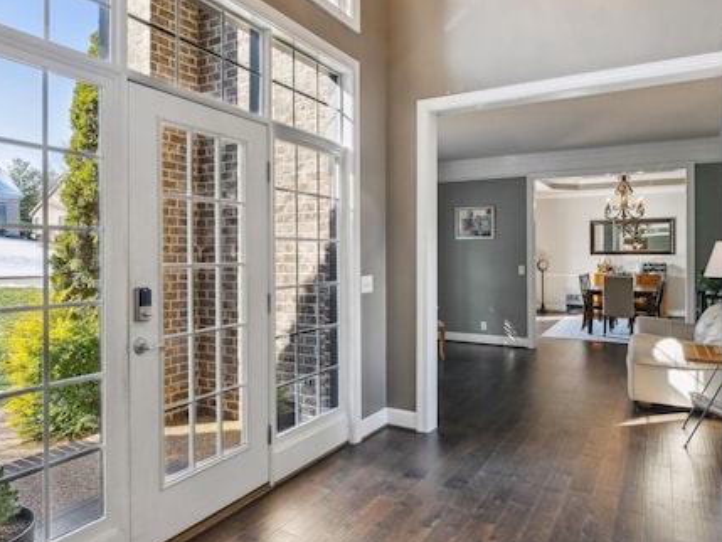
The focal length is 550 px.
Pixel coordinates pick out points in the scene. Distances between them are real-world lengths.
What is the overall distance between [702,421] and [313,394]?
9.90 feet

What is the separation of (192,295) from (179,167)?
583 millimetres

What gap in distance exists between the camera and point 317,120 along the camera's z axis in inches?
136

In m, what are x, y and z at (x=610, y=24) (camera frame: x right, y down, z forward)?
(1.47, -1.47, 3.31)

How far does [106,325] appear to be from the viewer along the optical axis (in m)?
2.08

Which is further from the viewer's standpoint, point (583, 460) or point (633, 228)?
point (633, 228)

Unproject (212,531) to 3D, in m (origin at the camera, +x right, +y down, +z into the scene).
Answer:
(-0.68, 1.19, 2.52)

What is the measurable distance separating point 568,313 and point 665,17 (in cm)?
912

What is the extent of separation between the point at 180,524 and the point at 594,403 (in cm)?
365

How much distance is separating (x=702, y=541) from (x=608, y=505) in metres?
0.43

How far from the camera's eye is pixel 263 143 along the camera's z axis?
292 cm

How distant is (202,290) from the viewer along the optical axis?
2568 millimetres

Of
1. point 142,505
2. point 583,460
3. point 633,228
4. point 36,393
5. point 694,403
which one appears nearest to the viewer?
point 36,393

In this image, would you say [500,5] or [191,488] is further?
[500,5]

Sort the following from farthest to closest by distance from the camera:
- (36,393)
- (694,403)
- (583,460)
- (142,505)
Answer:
(694,403)
(583,460)
(142,505)
(36,393)

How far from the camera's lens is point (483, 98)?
12.0 ft

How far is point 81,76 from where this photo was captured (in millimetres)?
1987

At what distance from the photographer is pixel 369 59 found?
3.83m

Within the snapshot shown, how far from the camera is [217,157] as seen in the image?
2.64 m

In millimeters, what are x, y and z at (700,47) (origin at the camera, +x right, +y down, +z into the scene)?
(1865, -1230, 3089)

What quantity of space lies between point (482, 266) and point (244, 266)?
5757mm

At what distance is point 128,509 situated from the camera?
7.13ft
